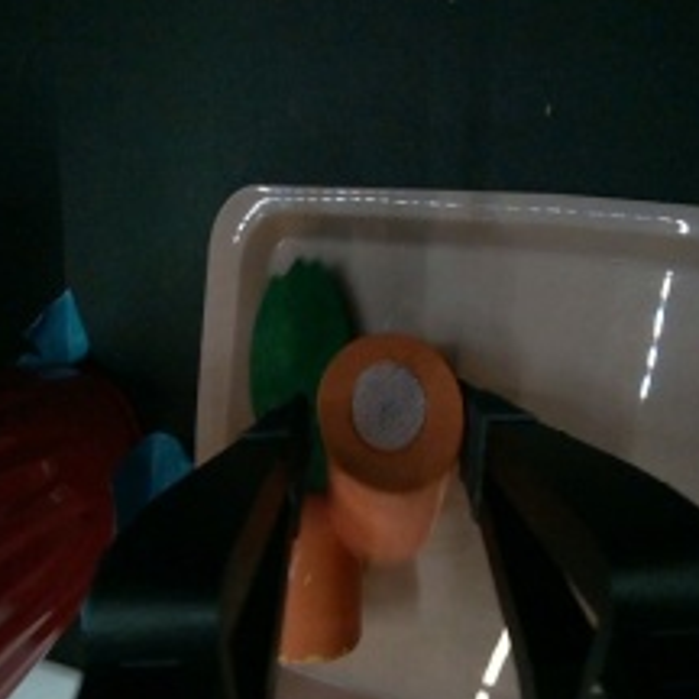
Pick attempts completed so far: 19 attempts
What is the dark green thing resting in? The pinkish-tan tray
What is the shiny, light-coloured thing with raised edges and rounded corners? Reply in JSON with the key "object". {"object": "tray"}
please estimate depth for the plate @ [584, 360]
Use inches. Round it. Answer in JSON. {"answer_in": 6}
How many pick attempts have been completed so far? So far, 19 pick attempts have been completed.
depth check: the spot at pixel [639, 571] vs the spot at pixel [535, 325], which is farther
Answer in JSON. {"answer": "spot at pixel [535, 325]"}
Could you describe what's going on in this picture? A dark two-fingered gripper is around an orange, rounded object with a pale grey circle on its end. Below it is a shiny pinkish-tan tray on a dark surface, and a shiny red object with blue pieces beside it is at the left edge.
